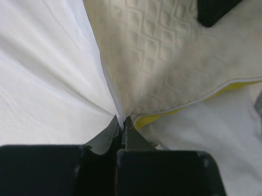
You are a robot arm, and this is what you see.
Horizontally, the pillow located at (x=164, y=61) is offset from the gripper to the right.
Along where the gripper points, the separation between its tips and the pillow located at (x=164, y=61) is 40 millimeters.
